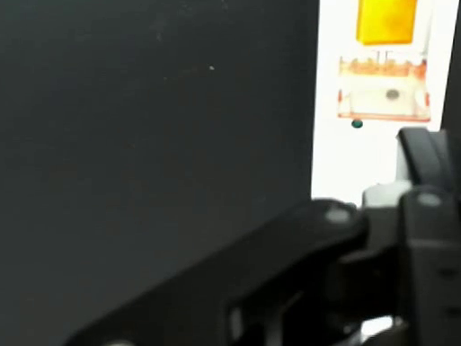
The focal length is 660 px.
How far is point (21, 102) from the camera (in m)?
0.30
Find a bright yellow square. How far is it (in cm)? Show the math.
Pixel: (385, 23)
Opposite edges: (357, 18), (414, 20)
Size in pixels = √((414 − 357)² + (20 − 18)²) = 57 px
Physical size ≈ 2.0 cm
Distance from the camera = focal length × physical size / size in pixels = 660 × 2.0 / 57 = 23.2 cm
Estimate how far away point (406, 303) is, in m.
0.09
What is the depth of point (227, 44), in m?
0.28
